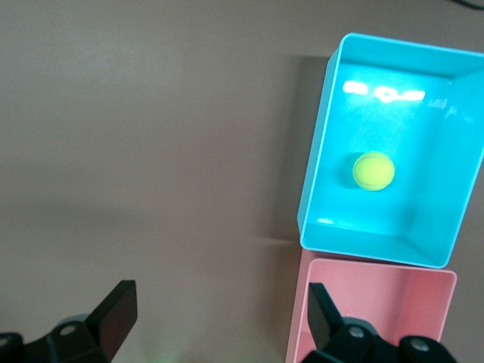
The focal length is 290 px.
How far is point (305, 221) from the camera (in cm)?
45.7
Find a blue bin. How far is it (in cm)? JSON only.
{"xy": [404, 100], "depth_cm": 50.7}
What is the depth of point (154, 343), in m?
0.62
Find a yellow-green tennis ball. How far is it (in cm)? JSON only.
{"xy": [373, 169], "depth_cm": 47.3}
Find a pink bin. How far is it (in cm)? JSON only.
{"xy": [404, 300], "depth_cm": 58.6}
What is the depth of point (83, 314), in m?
0.61
